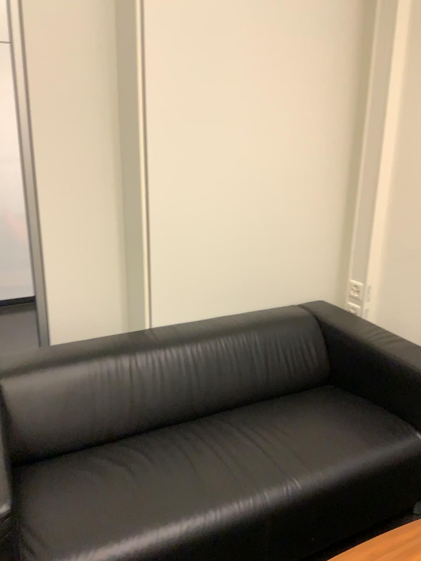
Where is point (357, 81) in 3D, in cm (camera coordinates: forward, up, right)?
(214, 88, 68)

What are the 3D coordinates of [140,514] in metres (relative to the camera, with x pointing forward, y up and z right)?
(1.32, -0.68, -0.20)

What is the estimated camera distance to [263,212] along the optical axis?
2.19 m

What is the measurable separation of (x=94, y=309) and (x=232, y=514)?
117 cm

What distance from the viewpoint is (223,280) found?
219 cm

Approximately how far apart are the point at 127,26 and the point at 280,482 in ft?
5.94

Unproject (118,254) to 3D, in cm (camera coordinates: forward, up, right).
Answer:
(217, 9, -42)

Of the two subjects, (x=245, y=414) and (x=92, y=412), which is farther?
(x=245, y=414)

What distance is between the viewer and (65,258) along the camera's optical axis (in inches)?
81.6

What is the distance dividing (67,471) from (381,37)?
7.11 ft

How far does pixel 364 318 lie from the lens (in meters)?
2.31

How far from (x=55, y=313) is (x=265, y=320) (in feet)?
3.14

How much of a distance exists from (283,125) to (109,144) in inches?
30.5

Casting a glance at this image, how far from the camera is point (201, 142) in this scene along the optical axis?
196cm

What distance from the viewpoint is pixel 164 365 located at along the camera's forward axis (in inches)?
72.9

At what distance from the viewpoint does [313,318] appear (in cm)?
226

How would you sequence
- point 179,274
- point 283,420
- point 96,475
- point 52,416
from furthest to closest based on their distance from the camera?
1. point 179,274
2. point 283,420
3. point 52,416
4. point 96,475

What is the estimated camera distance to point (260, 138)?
2080mm

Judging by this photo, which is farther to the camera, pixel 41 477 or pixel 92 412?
pixel 92 412

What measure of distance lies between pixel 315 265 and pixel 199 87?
1.06 metres

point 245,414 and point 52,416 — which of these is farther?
point 245,414

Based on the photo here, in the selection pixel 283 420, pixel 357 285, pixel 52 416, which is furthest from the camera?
pixel 357 285

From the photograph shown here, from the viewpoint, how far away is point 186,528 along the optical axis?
4.25 feet
